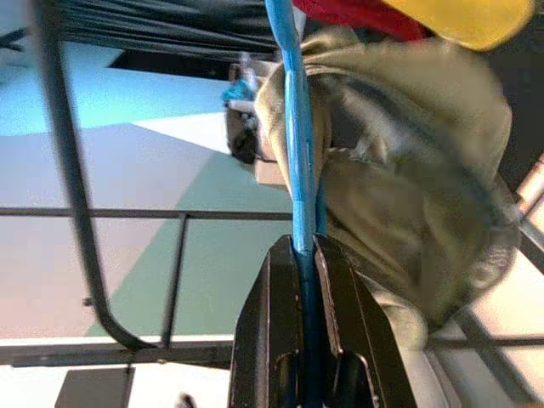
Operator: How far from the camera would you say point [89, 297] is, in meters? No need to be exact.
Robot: 0.48 m
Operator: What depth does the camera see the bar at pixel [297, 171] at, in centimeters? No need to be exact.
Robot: 10 cm
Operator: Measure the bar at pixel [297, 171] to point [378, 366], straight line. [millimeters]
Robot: 55 mm
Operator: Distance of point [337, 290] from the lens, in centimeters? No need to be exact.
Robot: 7 cm
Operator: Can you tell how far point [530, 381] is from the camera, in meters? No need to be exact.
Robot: 0.87 m
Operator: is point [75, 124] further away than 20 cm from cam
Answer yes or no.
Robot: Yes
